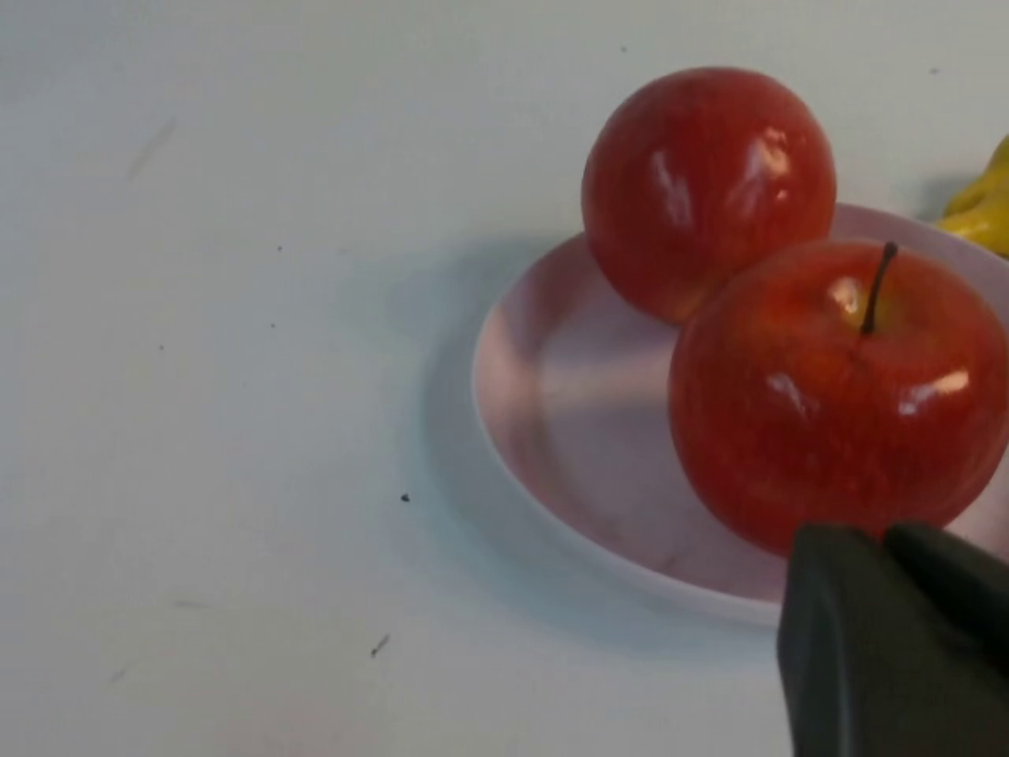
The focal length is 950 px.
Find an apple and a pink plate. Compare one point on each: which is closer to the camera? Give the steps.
Apple: at (710, 172), depth ≈ 26.9 cm
Pink plate: at (569, 363), depth ≈ 32.6 cm
Comparison: 26.9 < 32.6
Closer to the camera: apple
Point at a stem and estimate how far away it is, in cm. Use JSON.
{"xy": [891, 245], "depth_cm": 23.2}
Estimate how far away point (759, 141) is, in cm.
26.9
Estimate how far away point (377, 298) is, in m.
0.37
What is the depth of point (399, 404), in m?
0.32
